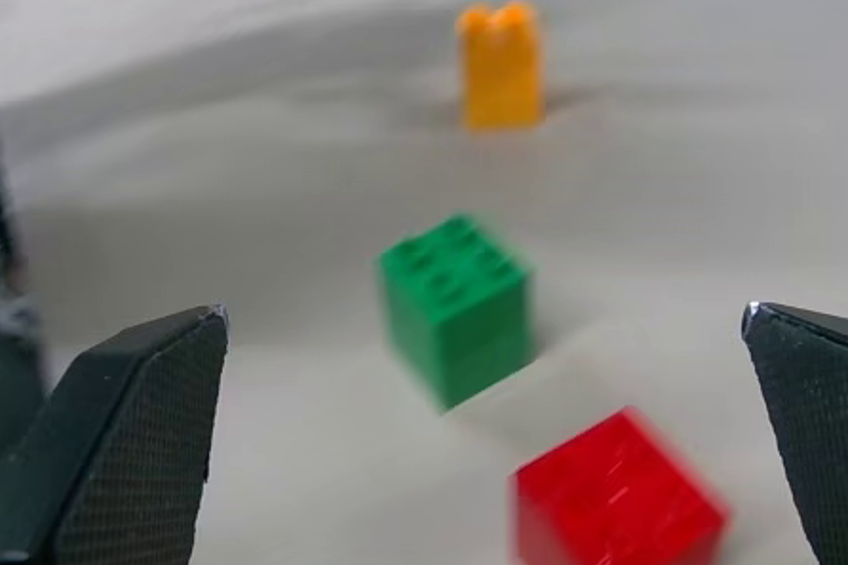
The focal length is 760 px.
### Compare the depth of the red cube @ x=615, y=531 and the green cube @ x=461, y=307; which is closer to the camera?
The red cube

### wondering how long the yellow cube @ x=501, y=67 is
Answer in centimetres.
Around 4.6 centimeters

### Measure the width of the yellow cube @ x=501, y=67 from the image. Answer in centimetres.
Around 3.1 centimeters

